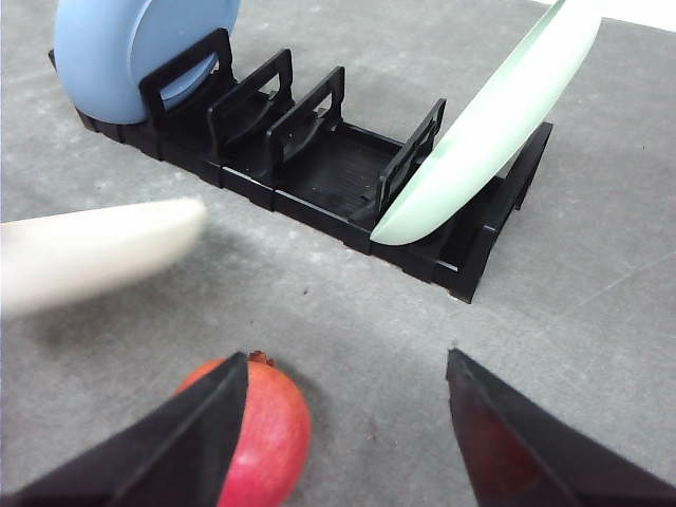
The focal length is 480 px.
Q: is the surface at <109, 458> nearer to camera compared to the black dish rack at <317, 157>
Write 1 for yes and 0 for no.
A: 1
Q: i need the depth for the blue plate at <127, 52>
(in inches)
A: That's 13.5 in.
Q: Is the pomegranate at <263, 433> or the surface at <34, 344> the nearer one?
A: The closer one is the pomegranate at <263, 433>.
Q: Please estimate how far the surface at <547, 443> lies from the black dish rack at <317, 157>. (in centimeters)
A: I'd say 37.4 cm.
